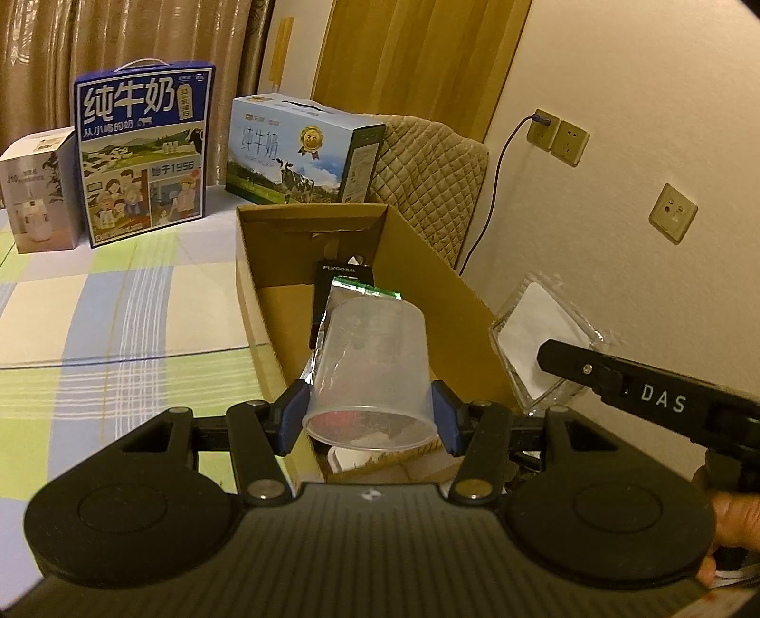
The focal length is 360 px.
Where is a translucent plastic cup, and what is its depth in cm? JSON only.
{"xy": [370, 398], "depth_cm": 13.2}
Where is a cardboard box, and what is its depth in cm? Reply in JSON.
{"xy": [291, 149], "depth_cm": 57.4}
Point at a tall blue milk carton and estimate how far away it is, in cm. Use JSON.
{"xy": [141, 119], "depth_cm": 39.7}
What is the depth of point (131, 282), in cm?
43.3
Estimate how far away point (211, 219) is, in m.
0.599
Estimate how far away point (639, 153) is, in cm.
52.4
